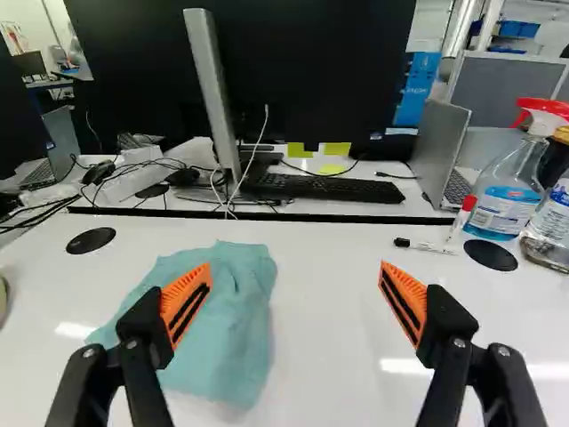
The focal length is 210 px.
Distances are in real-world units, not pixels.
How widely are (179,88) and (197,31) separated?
0.187 metres

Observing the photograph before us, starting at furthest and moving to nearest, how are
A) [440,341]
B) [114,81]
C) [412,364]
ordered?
[114,81], [412,364], [440,341]

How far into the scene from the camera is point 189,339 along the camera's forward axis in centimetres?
25.9

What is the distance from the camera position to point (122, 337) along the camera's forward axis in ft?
0.336

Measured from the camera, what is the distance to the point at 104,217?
0.522m

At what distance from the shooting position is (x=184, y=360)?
0.812 ft

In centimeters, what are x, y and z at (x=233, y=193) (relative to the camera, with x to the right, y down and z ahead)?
(-15.0, -7.2, 53.7)

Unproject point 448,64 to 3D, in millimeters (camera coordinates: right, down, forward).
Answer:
(1570, -1590, 2085)

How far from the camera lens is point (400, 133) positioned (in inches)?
30.97

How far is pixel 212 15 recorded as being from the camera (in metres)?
0.373

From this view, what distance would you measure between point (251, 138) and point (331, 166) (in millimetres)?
331

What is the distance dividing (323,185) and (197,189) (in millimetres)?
369

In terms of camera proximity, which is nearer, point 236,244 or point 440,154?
point 236,244

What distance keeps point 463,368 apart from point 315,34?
55.4cm

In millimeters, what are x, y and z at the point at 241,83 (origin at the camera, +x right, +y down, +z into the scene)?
(-118, -319, 484)

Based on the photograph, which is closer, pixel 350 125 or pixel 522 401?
pixel 522 401

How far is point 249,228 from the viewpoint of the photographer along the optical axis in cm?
48.9

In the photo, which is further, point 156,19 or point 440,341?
point 156,19

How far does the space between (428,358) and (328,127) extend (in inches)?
21.15

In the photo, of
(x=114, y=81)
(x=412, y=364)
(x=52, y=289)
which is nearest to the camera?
(x=412, y=364)

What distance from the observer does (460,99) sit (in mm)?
1758

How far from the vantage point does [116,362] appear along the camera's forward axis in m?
0.101

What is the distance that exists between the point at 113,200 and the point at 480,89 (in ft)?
8.491
